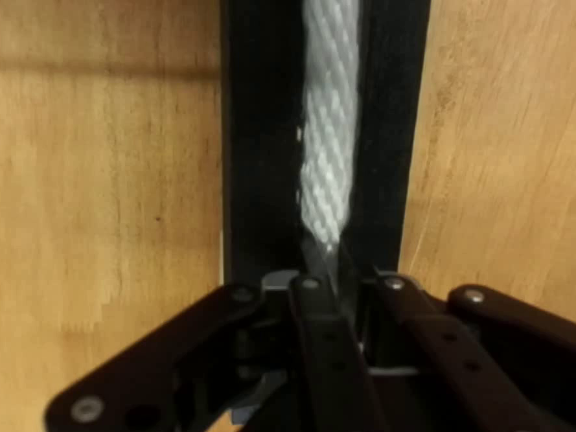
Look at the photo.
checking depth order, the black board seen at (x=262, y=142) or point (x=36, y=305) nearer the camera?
the black board seen at (x=262, y=142)
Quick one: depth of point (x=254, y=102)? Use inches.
around 6.0 inches
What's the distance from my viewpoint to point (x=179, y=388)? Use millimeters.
around 93 millimeters
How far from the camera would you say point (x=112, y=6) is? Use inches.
around 7.5 inches
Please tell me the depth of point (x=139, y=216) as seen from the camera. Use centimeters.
around 22.2 centimeters
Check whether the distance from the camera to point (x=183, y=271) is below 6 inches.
no
